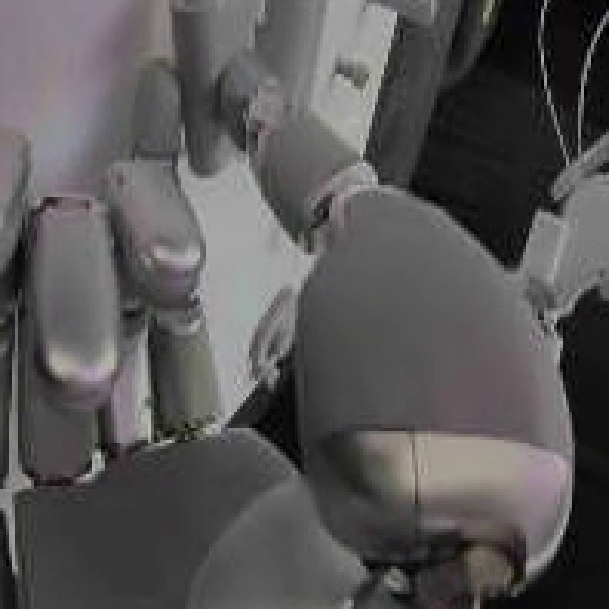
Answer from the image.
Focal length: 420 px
<question>The spot at pixel 103,112 is less than 45 millimetres from camera, true? Answer yes or no.</question>
<answer>no</answer>
<question>what depth is the spot at pixel 93,69 at
Answer in a sentence.</question>
<answer>Measured from the camera, the spot at pixel 93,69 is 99 millimetres away.</answer>
<question>distance camera the spot at pixel 84,44
Answer in a sentence.</question>
<answer>The z-distance from the camera to the spot at pixel 84,44 is 93 millimetres.</answer>
